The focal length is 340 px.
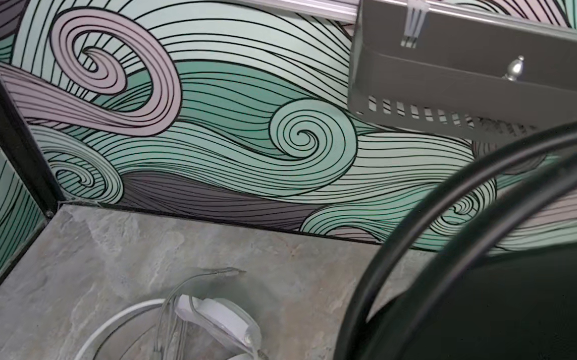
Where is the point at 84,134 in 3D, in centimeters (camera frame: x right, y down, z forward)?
(-31.8, -6.5, 59.7)

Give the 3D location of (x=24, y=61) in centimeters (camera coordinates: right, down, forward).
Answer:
(-35.1, -14.9, 52.6)

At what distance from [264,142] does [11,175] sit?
41.1 centimetres

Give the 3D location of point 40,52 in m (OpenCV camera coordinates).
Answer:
(-0.323, -0.157, 0.513)

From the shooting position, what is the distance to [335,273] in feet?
1.903

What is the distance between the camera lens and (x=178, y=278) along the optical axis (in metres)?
0.567

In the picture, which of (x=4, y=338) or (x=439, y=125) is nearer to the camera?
(x=439, y=125)

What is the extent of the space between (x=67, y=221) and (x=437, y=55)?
2.083 feet

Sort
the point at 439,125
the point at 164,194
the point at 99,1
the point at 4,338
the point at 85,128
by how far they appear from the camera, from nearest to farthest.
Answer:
the point at 439,125 < the point at 99,1 < the point at 4,338 < the point at 85,128 < the point at 164,194

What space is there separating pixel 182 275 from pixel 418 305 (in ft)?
1.837

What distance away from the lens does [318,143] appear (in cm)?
53.9

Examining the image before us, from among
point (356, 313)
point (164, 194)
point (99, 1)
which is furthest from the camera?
point (164, 194)

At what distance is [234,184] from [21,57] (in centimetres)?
32.2

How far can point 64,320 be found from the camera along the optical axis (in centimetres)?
51.9

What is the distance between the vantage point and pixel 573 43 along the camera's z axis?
33.9 centimetres

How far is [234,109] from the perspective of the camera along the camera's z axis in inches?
20.60

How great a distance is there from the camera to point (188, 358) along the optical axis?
1.590ft

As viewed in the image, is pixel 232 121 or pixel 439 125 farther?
pixel 232 121

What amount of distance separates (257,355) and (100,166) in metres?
0.413

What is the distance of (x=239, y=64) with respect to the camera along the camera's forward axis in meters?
0.479

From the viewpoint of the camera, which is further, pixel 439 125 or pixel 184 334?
pixel 184 334

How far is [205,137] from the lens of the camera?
56.6 centimetres

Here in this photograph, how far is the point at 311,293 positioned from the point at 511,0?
46.5 cm
